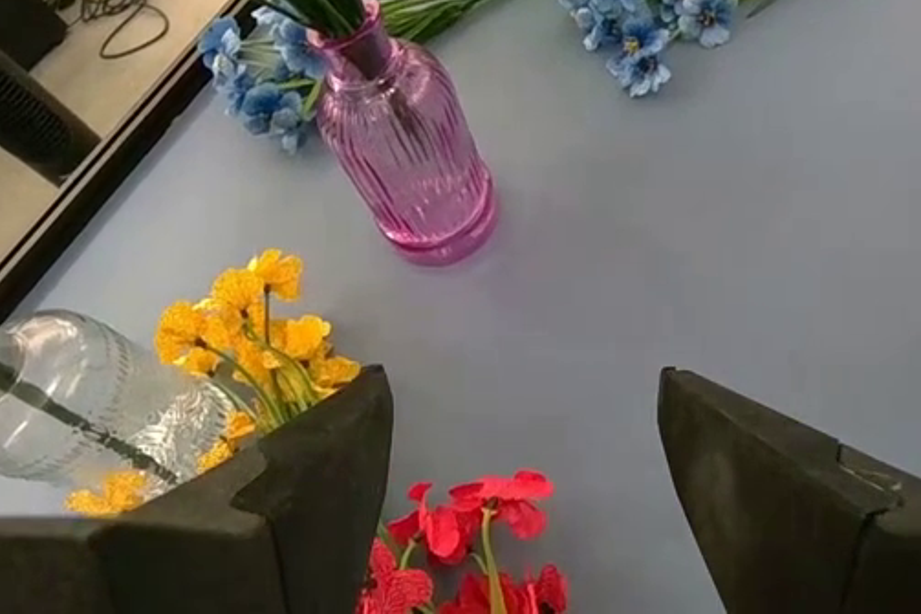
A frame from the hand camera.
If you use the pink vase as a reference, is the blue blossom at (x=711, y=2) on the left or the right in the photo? Right.
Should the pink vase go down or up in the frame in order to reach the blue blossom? Up.
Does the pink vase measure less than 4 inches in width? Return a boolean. True
